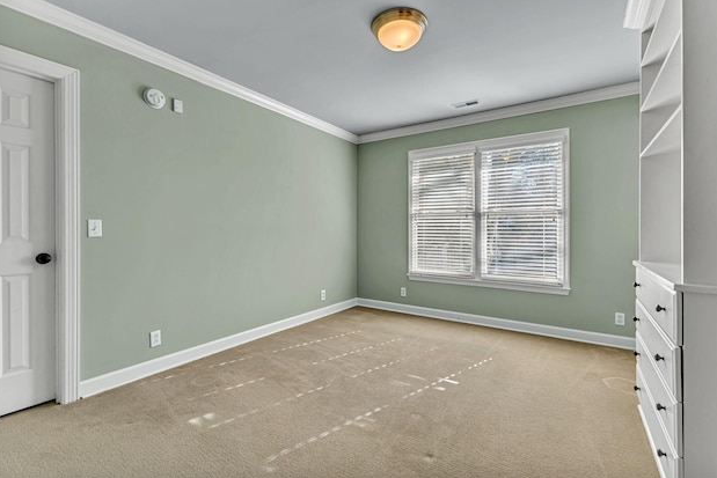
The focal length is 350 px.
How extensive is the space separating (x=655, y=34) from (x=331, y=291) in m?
4.12

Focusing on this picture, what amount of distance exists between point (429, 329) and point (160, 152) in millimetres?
3317

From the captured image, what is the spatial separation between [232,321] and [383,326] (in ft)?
5.73

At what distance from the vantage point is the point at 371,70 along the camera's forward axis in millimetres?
3178

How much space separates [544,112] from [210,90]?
354 centimetres

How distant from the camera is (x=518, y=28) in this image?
2.51 meters

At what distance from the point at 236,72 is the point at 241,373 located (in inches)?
105

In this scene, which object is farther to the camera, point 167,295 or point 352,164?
point 352,164

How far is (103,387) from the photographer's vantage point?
2632 mm

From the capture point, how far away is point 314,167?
465 centimetres

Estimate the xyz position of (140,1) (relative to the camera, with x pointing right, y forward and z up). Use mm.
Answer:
(-1385, 2267, 1513)

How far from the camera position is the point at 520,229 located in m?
4.10

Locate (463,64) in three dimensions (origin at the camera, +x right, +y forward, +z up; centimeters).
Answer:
(92, 306, 153)

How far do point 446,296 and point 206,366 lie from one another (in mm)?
2955

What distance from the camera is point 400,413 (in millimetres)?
2311

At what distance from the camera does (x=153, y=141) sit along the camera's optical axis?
2.93 meters

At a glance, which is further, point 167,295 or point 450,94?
point 450,94

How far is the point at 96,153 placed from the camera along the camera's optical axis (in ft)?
8.48

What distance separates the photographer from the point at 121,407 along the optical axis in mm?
2384

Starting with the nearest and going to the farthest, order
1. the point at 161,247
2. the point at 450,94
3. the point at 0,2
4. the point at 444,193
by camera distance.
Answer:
1. the point at 0,2
2. the point at 161,247
3. the point at 450,94
4. the point at 444,193

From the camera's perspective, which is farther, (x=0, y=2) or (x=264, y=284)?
(x=264, y=284)

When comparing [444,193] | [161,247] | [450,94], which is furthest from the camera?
[444,193]

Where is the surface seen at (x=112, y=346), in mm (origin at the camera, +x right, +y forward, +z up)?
(-1845, 2698, -809)
